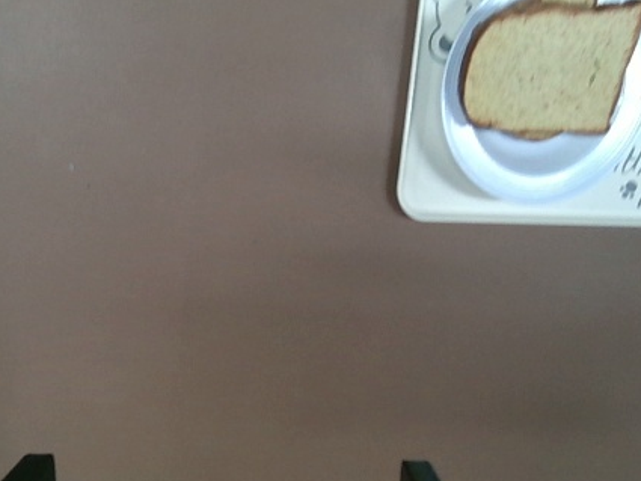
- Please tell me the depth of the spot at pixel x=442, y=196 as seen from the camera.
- 62.4 centimeters
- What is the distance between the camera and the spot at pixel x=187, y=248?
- 57.8 centimeters
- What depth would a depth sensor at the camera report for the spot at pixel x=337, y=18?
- 55.6 centimeters
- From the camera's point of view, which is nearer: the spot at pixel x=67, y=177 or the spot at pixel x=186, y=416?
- The spot at pixel x=67, y=177
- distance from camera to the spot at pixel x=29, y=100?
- 51.0 centimeters
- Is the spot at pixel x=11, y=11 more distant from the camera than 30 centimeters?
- Yes
